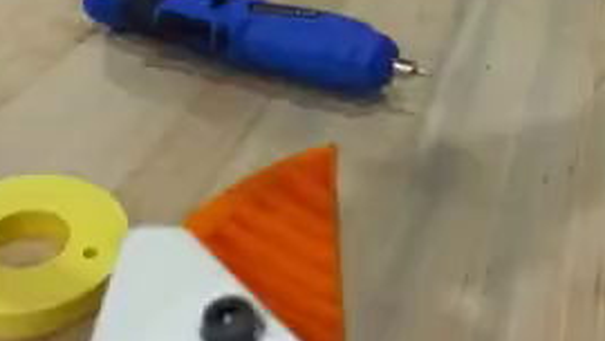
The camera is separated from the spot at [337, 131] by nineteen inches.
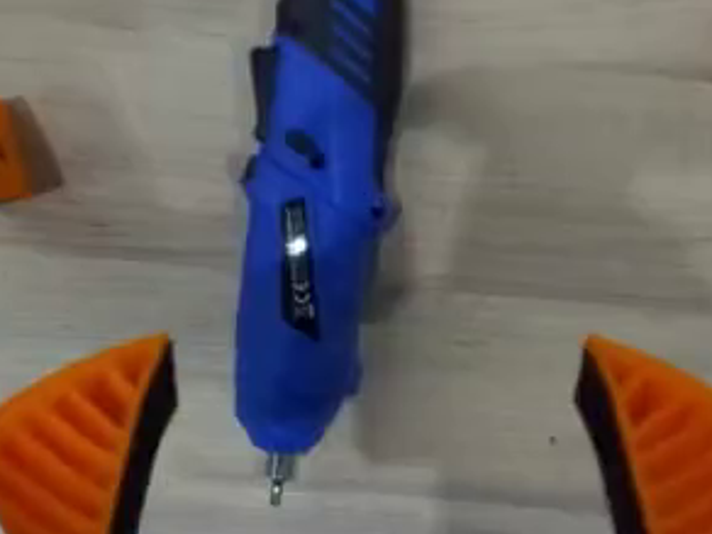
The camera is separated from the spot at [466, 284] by fourteen inches.
